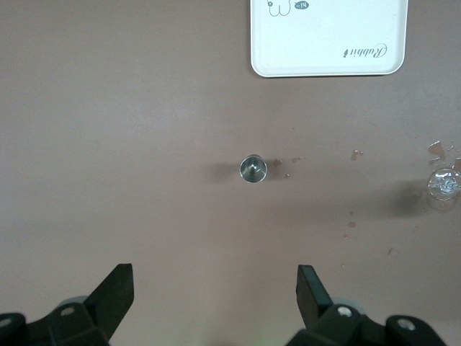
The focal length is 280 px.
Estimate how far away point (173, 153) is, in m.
0.612
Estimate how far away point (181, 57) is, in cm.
58.2
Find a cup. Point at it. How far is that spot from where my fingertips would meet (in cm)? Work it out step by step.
Where the fingertips would meet: pixel (215, 281), depth ~ 16.4 cm
Cup: pixel (253, 168), depth ~ 60.4 cm
Forward = object depth - fingertip depth = 60.4 - 16.4 = 44.0 cm
Right of the fingertips ~ 5.4 cm
Down from the fingertips ~ -7.9 cm
Distance = sqrt(forward**2 + right**2 + down**2) = sqrt(44.0**2 + 5.4**2 + (-7.9)**2) = 45.0 cm
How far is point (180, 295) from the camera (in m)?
0.659
